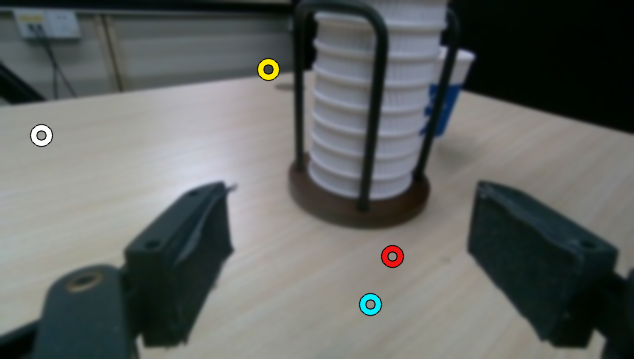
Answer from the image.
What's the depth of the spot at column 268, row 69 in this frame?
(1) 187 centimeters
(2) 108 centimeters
1

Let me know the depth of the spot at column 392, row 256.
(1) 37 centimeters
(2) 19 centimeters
2

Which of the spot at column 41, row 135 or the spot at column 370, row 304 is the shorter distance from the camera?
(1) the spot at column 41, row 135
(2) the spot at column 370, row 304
2

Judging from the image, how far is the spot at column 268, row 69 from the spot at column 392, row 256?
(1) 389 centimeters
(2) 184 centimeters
2

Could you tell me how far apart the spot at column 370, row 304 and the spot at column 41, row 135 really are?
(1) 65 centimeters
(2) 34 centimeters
2

